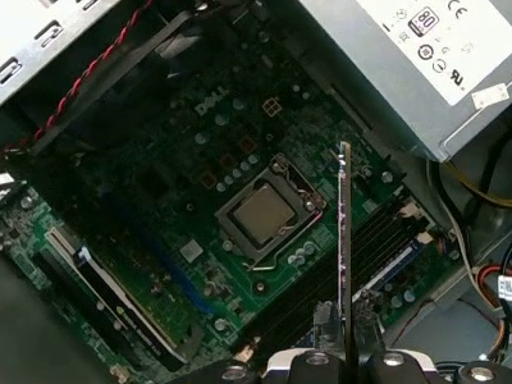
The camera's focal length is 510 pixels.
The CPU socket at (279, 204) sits 0.352 metres from the camera.
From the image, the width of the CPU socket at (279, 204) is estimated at 0.065 metres.
